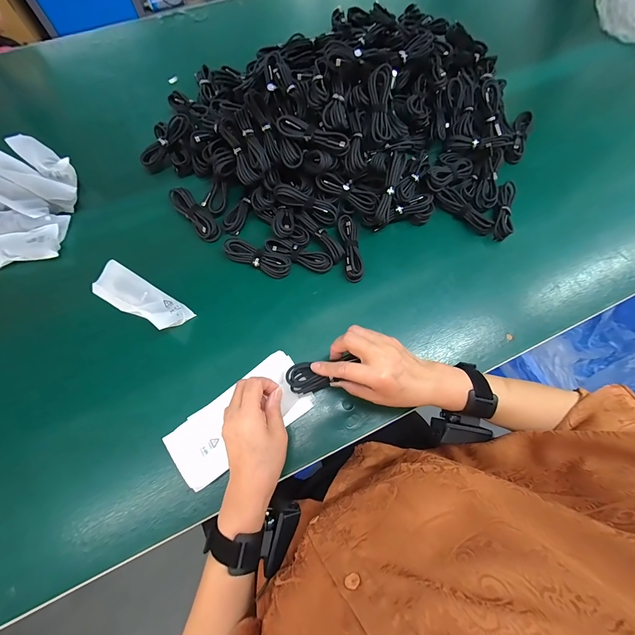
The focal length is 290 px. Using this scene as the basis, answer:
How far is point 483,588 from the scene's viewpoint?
19.2cm

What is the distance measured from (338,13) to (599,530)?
97.6 cm

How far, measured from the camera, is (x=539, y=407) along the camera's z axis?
1.120 feet

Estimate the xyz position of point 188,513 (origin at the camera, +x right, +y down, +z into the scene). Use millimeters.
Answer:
(-159, 242, 364)

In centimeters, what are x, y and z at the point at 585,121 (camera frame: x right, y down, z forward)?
(77.4, -56.6, 84.9)

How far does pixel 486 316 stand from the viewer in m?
0.46

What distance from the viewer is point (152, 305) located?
0.42 m

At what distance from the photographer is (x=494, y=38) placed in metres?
1.14

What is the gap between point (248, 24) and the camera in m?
0.70

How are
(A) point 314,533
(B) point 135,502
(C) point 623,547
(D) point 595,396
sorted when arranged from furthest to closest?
1. (B) point 135,502
2. (D) point 595,396
3. (A) point 314,533
4. (C) point 623,547

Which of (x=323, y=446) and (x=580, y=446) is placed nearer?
(x=580, y=446)

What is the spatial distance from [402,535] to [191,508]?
267mm

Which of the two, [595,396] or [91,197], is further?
[91,197]

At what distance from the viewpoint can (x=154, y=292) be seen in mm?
438

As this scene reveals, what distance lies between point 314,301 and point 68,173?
468 mm

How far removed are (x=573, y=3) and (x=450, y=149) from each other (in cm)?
82.9

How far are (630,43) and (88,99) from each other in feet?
3.89

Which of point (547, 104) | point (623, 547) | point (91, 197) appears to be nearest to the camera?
point (623, 547)

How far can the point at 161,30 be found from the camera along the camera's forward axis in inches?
25.84

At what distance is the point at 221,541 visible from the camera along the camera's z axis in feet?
0.94

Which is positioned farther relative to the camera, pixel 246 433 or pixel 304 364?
pixel 304 364

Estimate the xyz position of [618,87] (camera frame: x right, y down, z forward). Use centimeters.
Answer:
(75.1, -57.5, 73.5)

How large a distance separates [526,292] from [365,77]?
1.411 feet
